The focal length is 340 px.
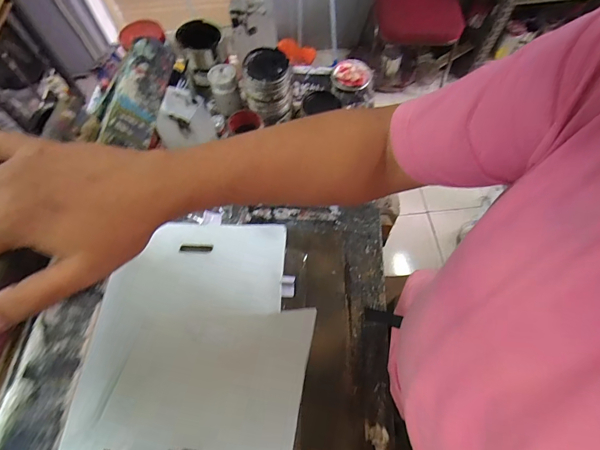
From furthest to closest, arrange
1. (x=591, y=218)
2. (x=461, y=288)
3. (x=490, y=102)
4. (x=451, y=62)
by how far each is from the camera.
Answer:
(x=451, y=62) > (x=461, y=288) > (x=490, y=102) > (x=591, y=218)

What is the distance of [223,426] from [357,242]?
415mm

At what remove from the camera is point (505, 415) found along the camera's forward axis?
0.247 meters

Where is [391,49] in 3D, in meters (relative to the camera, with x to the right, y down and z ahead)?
(0.544, -1.037, 2.012)

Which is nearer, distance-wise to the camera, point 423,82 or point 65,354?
point 65,354

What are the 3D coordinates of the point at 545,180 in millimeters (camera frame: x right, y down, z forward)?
(174, -32, 239)

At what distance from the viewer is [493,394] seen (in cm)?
26.2

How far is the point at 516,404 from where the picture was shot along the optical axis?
237 millimetres

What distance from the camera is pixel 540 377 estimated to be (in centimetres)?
22.2

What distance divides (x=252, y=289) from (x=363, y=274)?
226 millimetres

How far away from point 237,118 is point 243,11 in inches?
8.76

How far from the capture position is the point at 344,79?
93.1 centimetres

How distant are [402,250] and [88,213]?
1.502 metres

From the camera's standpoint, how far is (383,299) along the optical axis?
0.682m

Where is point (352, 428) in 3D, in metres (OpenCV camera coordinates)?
(0.091, 0.348, 0.586)

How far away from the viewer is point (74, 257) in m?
0.224

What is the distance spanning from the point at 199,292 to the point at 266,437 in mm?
317

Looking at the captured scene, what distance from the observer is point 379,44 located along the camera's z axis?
194.7cm

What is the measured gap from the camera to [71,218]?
0.222 meters

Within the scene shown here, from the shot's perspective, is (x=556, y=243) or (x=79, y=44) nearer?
(x=556, y=243)

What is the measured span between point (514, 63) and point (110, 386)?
72.7 centimetres

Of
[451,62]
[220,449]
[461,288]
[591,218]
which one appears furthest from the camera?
[451,62]

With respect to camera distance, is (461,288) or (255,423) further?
(255,423)
